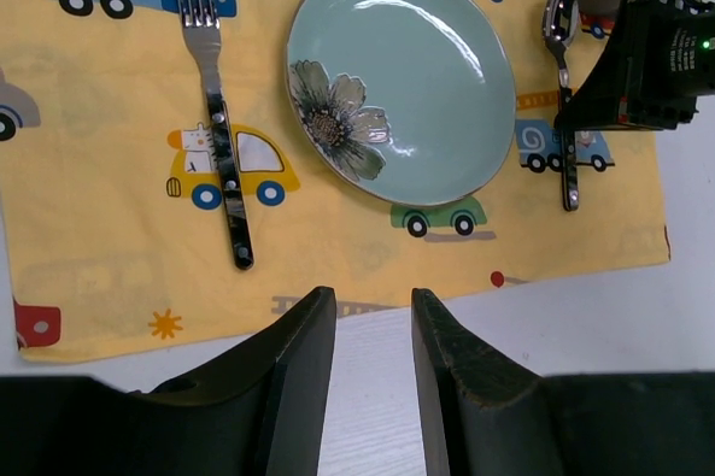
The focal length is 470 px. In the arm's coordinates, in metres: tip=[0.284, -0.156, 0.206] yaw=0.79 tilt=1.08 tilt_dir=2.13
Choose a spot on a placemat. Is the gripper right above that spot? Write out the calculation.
Placemat: at (122, 263)
Going straight down, the gripper lands at: (270, 306)
Gap right in the image ≈ -0.093 m
Gap up in the image ≈ 0.026 m
Image right, in the arm's axes = (cos(yaw), sin(yaw)) = (cos(0.79), sin(0.79)) = (0.704, 0.710)
Image up, in the arm's axes = (-sin(yaw), cos(yaw)) = (-0.710, 0.704)
Move = gap right · image right + gap up · image up = -0.093 · (0.704, 0.710) + 0.026 · (-0.710, 0.704) = (-0.084, -0.048) m
New position = tip + move = (0.284, -0.156) + (-0.084, -0.048) = (0.200, -0.204) m
Distance to move = √((-0.084)² + (-0.048)²) = 0.097 m
Lined up (within 0.02 m)? 0.097 ≥ 0.02, so no
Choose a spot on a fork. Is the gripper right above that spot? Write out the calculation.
Fork: at (199, 18)
Going straight down, the gripper lands at: (270, 306)
Gap right in the image ≈ -0.058 m
Gap up in the image ≈ 0.198 m
Image right, in the arm's axes = (cos(yaw), sin(yaw)) = (cos(0.79), sin(0.79)) = (0.704, 0.710)
Image up, in the arm's axes = (-sin(yaw), cos(yaw)) = (-0.710, 0.704)
Move = gap right · image right + gap up · image up = -0.058 · (0.704, 0.710) + 0.198 · (-0.710, 0.704) = (-0.181, 0.098) m
New position = tip + move = (0.284, -0.156) + (-0.181, 0.098) = (0.103, -0.058) m
Distance to move = √((-0.181)² + 0.098²) = 0.206 m
Lined up (within 0.02 m)? 0.206 ≥ 0.02, so no
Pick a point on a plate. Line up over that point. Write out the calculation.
Plate: at (400, 81)
Going straight down, the gripper lands at: (270, 306)
Gap right in the image ≈ 0.096 m
Gap up in the image ≈ 0.181 m
Image right, in the arm's axes = (cos(yaw), sin(yaw)) = (cos(0.79), sin(0.79)) = (0.704, 0.710)
Image up, in the arm's axes = (-sin(yaw), cos(yaw)) = (-0.710, 0.704)
Move = gap right · image right + gap up · image up = 0.096 · (0.704, 0.710) + 0.181 · (-0.710, 0.704) = (-0.061, 0.196) m
New position = tip + move = (0.284, -0.156) + (-0.061, 0.196) = (0.223, 0.040) m
Distance to move = √((-0.061)² + 0.196²) = 0.205 m
Already lined up (within 0.02 m)? 0.205 ≥ 0.02, so no
